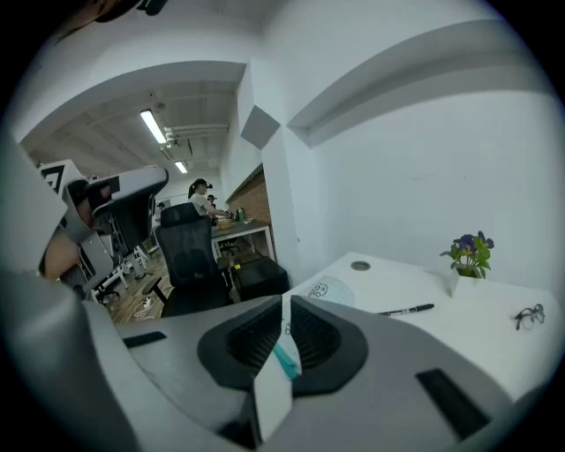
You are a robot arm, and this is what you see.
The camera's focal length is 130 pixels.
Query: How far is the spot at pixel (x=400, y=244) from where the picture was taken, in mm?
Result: Close to 458 mm.
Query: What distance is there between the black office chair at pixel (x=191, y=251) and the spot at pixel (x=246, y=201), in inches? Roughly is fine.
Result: Looks like 71 in.
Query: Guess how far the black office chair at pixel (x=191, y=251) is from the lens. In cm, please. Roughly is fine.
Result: Roughly 105 cm.
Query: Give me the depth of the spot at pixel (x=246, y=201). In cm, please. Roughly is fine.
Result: Looks like 268 cm.
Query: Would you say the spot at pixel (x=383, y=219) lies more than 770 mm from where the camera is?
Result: No
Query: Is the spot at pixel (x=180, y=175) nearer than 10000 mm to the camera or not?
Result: Yes
